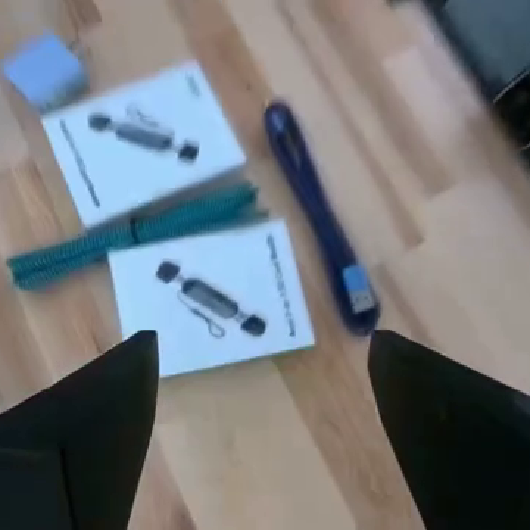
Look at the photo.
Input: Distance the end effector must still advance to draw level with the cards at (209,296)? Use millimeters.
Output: 178 mm in the pointing direction.
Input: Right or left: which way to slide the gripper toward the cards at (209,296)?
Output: Left.
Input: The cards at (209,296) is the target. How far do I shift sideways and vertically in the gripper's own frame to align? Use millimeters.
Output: The gripper should go 21 mm to the left and 62 mm down.
